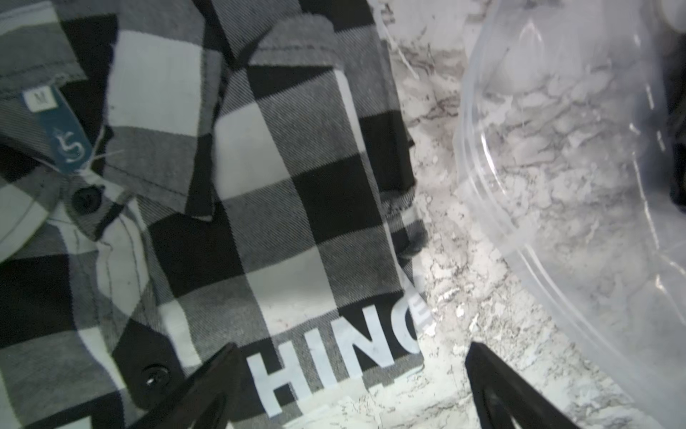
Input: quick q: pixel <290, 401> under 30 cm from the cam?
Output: Yep.
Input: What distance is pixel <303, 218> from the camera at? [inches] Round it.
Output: Around 5 in.
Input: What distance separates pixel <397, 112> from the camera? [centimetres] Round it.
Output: Around 13 cm.
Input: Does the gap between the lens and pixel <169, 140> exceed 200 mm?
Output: Nope.
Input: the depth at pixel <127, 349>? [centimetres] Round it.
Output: Around 12 cm.
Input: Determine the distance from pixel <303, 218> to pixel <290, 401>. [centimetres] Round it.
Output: Around 10 cm.
